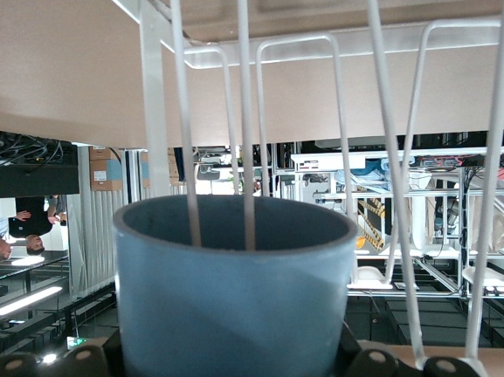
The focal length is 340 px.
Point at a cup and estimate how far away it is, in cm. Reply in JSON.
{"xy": [227, 325], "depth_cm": 8.4}
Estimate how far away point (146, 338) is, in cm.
9.5
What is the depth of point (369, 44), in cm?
20.1
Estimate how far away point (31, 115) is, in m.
0.426
